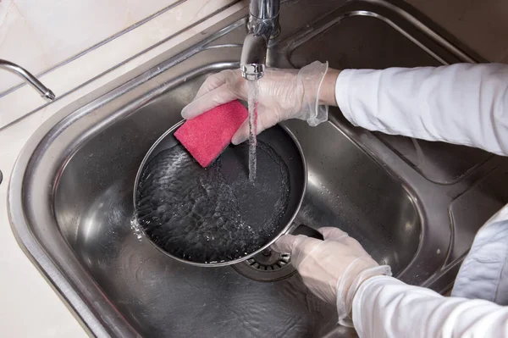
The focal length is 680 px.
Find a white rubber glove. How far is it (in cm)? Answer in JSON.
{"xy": [272, 96], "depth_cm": 94.5}
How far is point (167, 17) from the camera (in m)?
1.02
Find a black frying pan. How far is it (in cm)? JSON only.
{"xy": [220, 198], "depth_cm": 92.2}
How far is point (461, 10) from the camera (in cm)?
99.1
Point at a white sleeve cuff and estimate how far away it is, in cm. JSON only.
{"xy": [345, 93], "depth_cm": 88.9}
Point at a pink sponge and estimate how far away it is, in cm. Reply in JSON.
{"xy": [212, 131], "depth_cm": 92.6}
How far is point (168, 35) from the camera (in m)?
1.01
